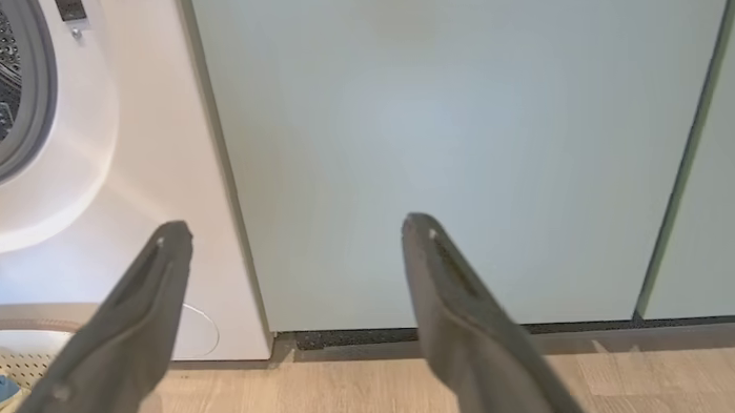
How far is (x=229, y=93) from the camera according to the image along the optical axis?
438 mm

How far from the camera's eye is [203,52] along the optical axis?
1.360 feet

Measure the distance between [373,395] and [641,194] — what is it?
0.375 meters

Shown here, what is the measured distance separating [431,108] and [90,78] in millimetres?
311

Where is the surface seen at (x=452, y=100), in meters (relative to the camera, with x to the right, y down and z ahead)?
(0.072, -0.092, 0.453)

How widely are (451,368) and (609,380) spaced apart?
664 millimetres

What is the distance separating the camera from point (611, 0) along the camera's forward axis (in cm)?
40.8

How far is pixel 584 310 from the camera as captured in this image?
0.618 m

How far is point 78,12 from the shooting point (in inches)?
15.74

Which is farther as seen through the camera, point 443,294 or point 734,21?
point 734,21

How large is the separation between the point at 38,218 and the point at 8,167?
67 millimetres

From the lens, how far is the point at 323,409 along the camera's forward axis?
64.2cm

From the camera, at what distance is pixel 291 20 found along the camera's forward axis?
1.321ft

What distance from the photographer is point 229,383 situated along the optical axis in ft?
2.205

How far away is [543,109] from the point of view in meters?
0.462

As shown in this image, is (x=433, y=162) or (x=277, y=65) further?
(x=433, y=162)

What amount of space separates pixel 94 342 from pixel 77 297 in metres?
0.611

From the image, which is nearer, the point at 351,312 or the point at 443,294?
the point at 443,294

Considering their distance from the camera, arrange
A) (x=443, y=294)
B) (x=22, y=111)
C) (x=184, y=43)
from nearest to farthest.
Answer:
(x=443, y=294) < (x=184, y=43) < (x=22, y=111)

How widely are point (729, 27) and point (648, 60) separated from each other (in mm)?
62

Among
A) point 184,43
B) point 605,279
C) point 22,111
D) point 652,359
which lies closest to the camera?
point 184,43

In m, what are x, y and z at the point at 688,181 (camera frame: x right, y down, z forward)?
(0.296, -0.024, 0.515)

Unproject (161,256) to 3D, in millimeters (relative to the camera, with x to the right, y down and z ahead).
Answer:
(-37, 9, 89)
